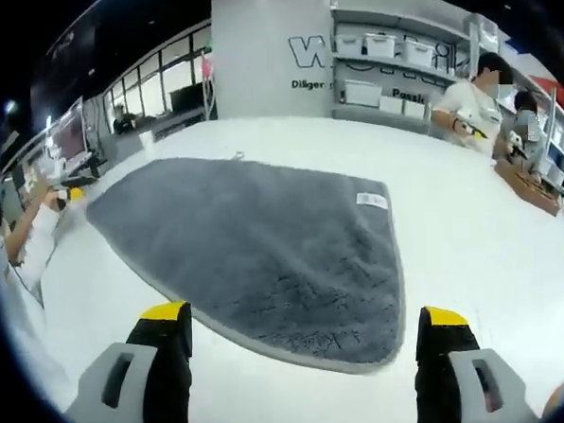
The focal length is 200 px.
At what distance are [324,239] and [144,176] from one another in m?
0.530

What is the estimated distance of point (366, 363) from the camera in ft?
0.405

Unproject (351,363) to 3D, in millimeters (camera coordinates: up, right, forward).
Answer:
(-130, 56, 127)

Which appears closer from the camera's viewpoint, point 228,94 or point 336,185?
point 336,185

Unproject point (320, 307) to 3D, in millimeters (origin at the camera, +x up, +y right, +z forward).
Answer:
(-90, 35, 172)

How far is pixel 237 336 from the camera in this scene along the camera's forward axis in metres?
0.156

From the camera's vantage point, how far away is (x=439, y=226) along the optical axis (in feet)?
0.821

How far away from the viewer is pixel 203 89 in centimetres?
231.9

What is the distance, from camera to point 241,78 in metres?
2.331

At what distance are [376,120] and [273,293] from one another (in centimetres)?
255.7

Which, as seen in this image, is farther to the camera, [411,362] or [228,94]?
[228,94]

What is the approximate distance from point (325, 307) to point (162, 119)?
292.6 cm

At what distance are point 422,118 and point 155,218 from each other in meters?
2.415

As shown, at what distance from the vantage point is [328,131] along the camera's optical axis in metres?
0.692

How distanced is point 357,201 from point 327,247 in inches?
4.44

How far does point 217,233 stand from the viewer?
26.8 centimetres

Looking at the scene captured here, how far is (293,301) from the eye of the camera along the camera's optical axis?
18.0cm

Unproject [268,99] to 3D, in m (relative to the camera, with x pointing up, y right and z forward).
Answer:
(1.543, -0.215, 2.467)

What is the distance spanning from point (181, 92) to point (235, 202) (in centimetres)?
414.2

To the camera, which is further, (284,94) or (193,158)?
(284,94)

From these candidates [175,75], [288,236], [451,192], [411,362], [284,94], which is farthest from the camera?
[175,75]

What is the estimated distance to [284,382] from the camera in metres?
0.121

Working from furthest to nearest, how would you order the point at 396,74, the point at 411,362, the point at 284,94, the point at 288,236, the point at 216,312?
1. the point at 284,94
2. the point at 396,74
3. the point at 288,236
4. the point at 216,312
5. the point at 411,362
